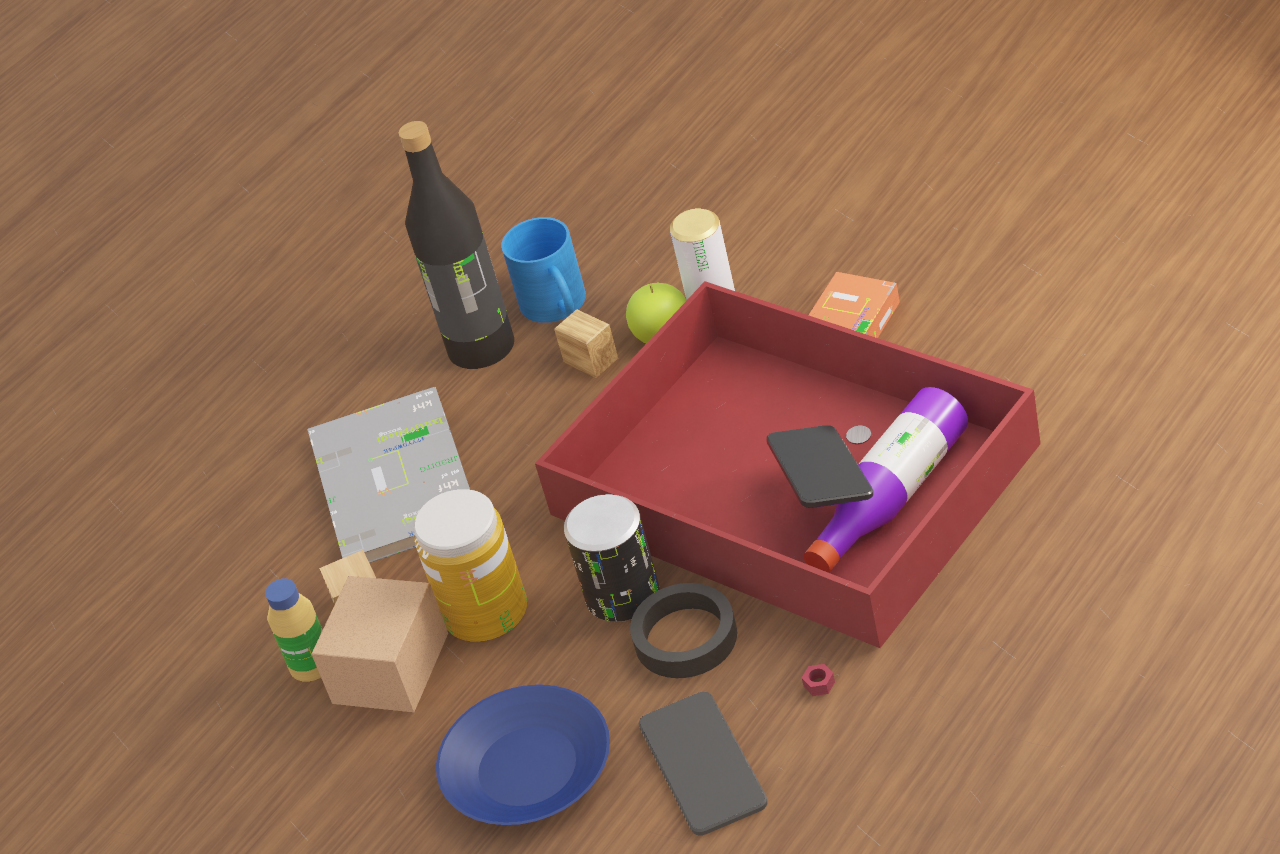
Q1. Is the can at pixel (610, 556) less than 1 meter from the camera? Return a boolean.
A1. False

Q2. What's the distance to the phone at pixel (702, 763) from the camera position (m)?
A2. 2.39

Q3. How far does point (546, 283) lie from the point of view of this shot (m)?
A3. 2.86

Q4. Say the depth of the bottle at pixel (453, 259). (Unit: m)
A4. 2.76

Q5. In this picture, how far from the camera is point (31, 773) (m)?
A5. 2.56

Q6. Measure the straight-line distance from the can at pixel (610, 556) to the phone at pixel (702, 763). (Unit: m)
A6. 0.22

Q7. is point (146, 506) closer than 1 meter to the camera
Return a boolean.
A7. False

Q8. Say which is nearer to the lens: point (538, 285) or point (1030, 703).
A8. point (1030, 703)

